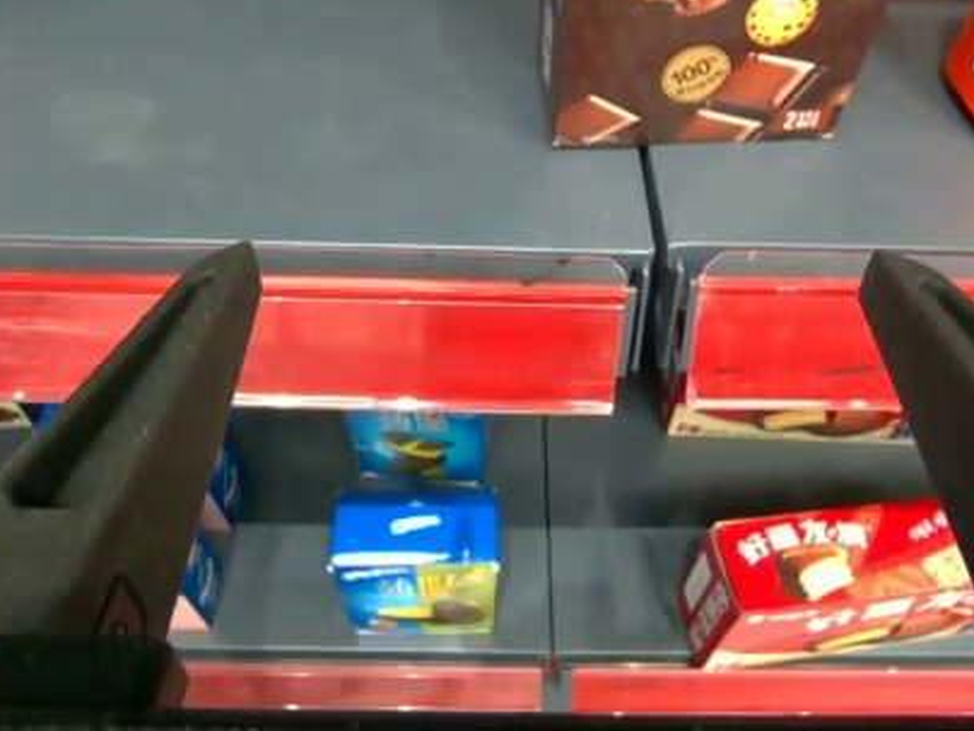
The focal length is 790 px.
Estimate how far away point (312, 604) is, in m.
0.568
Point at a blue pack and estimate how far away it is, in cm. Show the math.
Location: (413, 539)
Endpoints: (329, 562), (497, 562)
Apparent span = 497 - 329 = 168 px
True span ≈ 9.9 cm
Depth = focal length * true span / apparent span = 790 * 9.9 / 168 = 46.6 cm
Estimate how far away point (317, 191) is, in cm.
23.4
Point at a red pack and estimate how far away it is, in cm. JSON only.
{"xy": [828, 582], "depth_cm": 47.1}
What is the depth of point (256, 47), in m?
0.281
